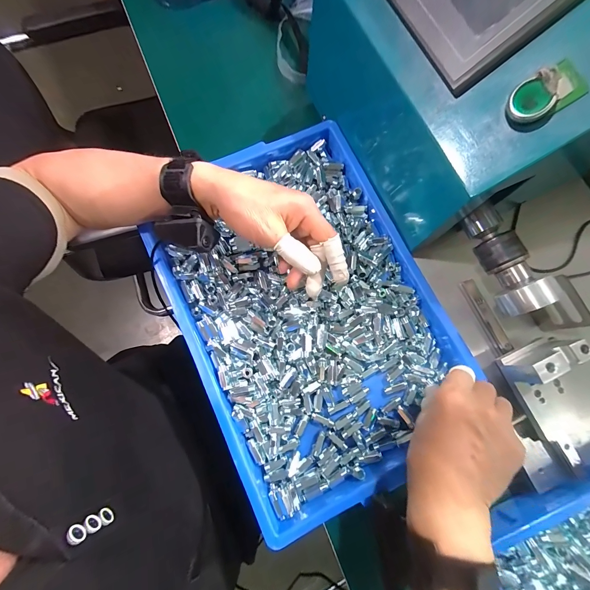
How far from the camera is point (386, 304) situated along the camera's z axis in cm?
36.1

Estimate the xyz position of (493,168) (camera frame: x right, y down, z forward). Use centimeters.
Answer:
(16.1, -10.2, 23.6)

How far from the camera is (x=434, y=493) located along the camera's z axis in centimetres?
24.0

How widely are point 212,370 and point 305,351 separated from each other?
109 mm

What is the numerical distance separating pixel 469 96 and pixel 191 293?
341mm

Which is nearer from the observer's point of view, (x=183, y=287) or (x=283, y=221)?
(x=283, y=221)

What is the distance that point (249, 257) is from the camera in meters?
0.377

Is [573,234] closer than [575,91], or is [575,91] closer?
[575,91]

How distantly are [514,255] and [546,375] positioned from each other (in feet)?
0.387

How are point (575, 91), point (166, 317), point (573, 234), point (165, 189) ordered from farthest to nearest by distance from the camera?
point (166, 317) → point (573, 234) → point (165, 189) → point (575, 91)

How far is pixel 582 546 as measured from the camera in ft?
0.995

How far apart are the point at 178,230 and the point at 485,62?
30.3 centimetres

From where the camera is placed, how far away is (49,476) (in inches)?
11.92

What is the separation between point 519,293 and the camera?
0.928 ft

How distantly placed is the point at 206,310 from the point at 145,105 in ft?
2.564

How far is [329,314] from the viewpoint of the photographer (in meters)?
0.346

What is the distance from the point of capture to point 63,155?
313mm

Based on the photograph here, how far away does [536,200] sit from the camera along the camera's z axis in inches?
16.05

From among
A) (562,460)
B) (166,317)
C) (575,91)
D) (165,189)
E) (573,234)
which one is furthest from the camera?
(166,317)

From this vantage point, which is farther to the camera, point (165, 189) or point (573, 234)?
point (573, 234)

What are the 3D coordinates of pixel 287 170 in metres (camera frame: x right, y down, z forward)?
(-0.010, -0.171, 0.400)

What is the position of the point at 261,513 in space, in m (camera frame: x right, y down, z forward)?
(-0.034, 0.221, 0.294)

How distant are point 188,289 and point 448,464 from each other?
1.063 ft
